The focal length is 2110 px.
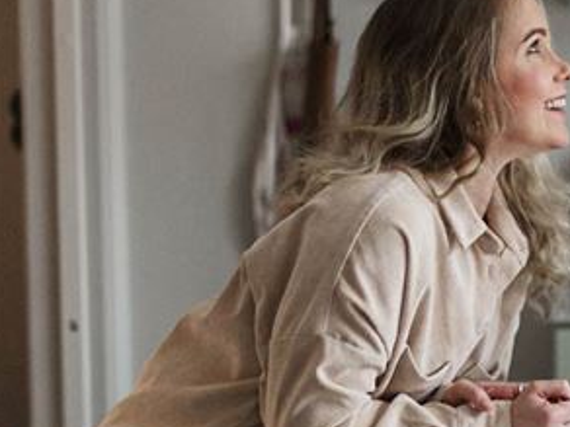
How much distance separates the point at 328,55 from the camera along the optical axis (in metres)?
4.15

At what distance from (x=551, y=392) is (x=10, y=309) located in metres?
3.11

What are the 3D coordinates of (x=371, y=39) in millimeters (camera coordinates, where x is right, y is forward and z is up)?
(91, 2214, 183)

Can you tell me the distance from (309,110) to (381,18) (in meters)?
1.97

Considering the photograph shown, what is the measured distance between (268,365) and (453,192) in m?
0.29

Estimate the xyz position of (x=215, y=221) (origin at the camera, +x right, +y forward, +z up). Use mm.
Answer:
(-139, 4312, -16)

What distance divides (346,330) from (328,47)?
88.5 inches

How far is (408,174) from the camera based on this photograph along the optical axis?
6.89 feet

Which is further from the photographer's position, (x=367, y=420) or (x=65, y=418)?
(x=65, y=418)

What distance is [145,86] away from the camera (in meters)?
4.32

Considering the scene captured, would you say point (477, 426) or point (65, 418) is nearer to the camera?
point (477, 426)

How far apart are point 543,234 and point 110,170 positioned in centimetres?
206

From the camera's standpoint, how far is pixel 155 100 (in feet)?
14.2

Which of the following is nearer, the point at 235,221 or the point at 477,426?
the point at 477,426

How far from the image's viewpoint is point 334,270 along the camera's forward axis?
1.95m

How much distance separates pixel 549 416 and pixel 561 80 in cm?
40

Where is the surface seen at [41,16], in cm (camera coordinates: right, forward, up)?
(-47, 412, 38)

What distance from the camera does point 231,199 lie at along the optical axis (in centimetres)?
430

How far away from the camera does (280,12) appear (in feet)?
13.9

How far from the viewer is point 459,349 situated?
216 centimetres

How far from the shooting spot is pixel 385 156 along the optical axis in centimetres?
213
